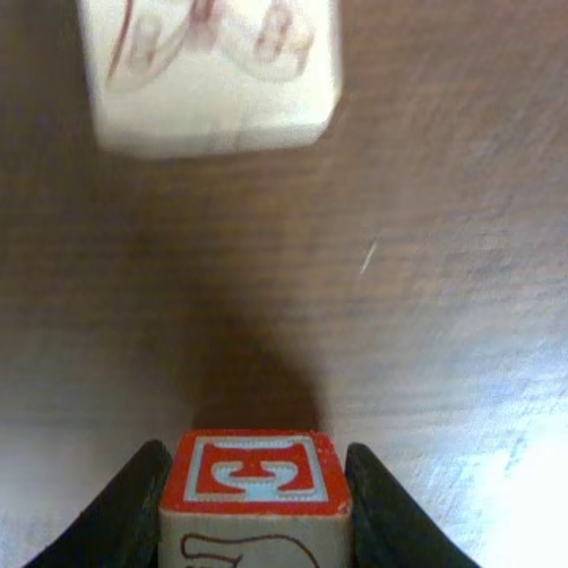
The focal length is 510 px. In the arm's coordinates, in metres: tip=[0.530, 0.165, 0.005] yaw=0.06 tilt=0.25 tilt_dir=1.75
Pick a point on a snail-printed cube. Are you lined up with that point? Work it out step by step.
Snail-printed cube: pixel (256, 494)
Spot straight below the gripper: (253, 470)
Offset right in the picture ≈ 0.001 m
Offset up in the picture ≈ 0.009 m (as if seen from straight overhead; perspective puts the point's pixel below the landing spot)
Picture right, in the arm's axes = (cos(yaw), sin(yaw)) = (cos(0.06), sin(0.06)) = (0.998, 0.060)
Picture up, in the arm's axes = (-sin(yaw), cos(yaw)) = (-0.060, 0.998)
Move = offset right × picture right + offset up × picture up = 0.001 × (0.998, 0.060) + 0.009 × (-0.060, 0.998) = (0.000, 0.009) m
Goal = tip + move = (0.530, 0.165) + (0.000, 0.009) = (0.530, 0.174) m
Distance to move = √(0.000² + 0.009²) = 0.009 m
Lined up (within 0.02 m)? 0.009 < 0.02, so yes
